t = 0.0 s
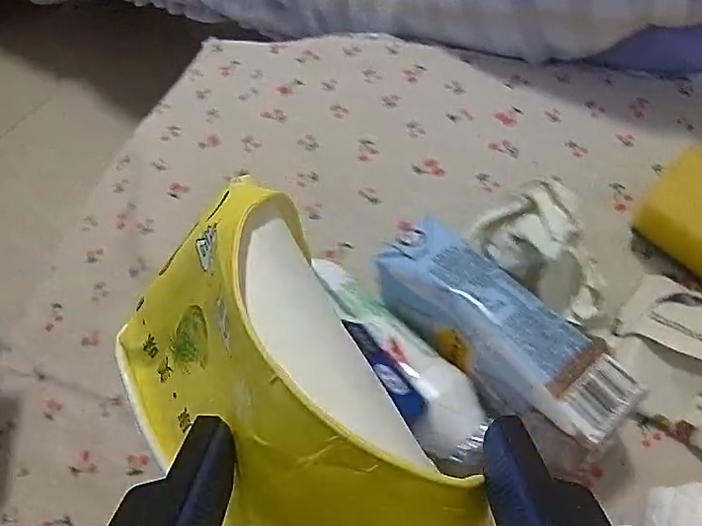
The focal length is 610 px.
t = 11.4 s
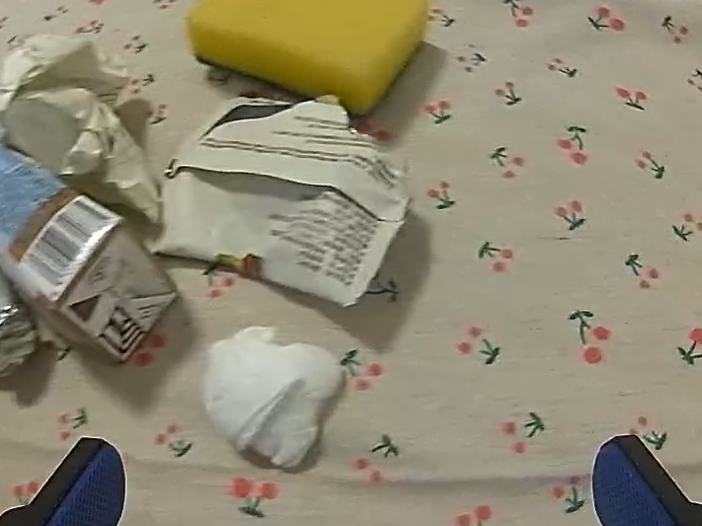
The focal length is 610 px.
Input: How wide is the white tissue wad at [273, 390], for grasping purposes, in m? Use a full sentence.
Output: The physical width of the white tissue wad at [273, 390] comes out to 0.039m.
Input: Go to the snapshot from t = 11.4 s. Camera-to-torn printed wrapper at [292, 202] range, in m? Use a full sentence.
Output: In camera coordinates, the torn printed wrapper at [292, 202] has a depth of 0.205m.
